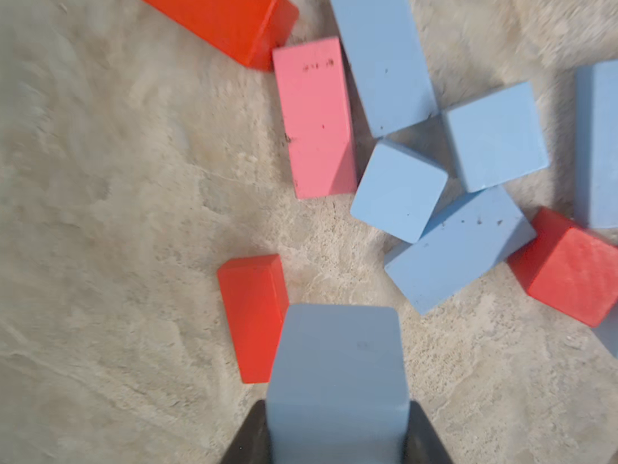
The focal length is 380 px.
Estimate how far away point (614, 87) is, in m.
0.134
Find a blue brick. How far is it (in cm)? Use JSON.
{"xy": [336, 391], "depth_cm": 8.1}
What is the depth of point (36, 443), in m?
0.245
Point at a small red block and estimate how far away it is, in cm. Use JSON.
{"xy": [573, 271], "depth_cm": 14.1}
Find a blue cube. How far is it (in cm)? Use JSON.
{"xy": [494, 127], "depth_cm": 13.4}
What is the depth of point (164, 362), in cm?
21.3
